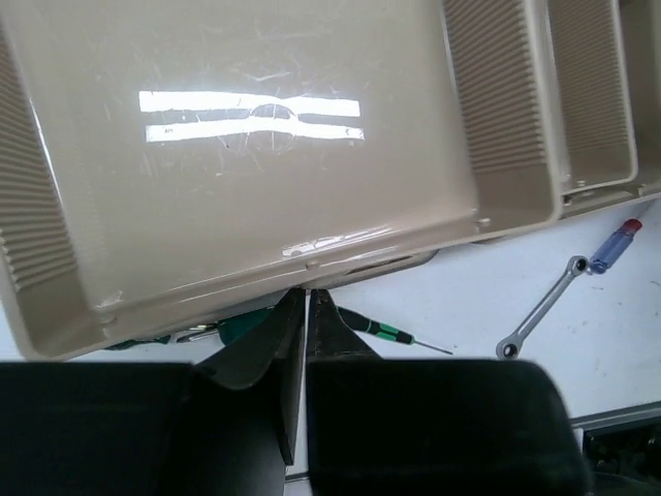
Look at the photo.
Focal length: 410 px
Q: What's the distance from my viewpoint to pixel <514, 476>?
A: 2.9 cm.
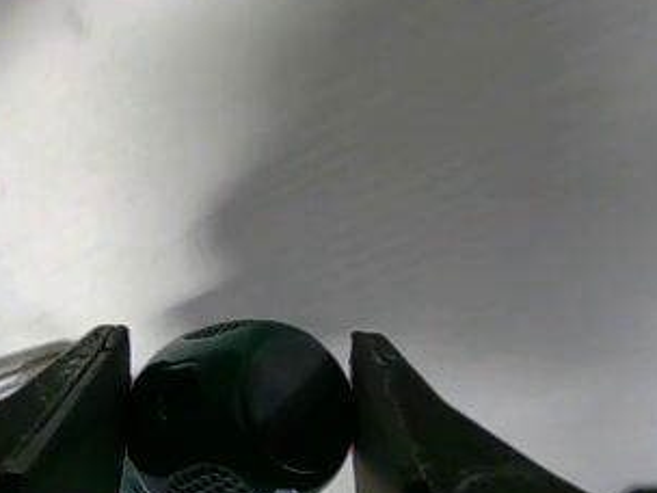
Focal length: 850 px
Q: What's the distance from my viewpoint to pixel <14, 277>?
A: 19.6 cm.
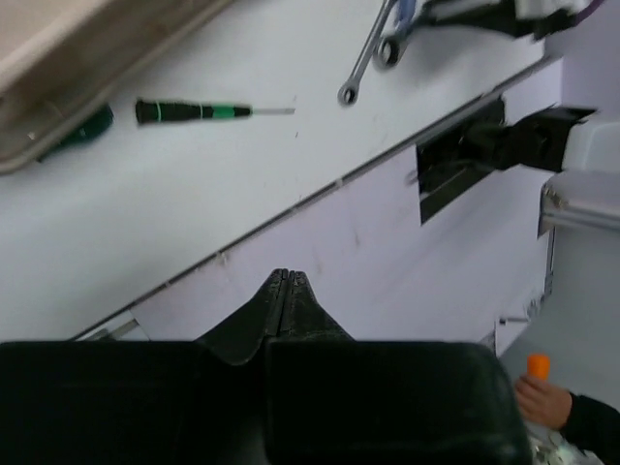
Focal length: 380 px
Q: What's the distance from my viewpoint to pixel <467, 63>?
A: 51.3 cm.
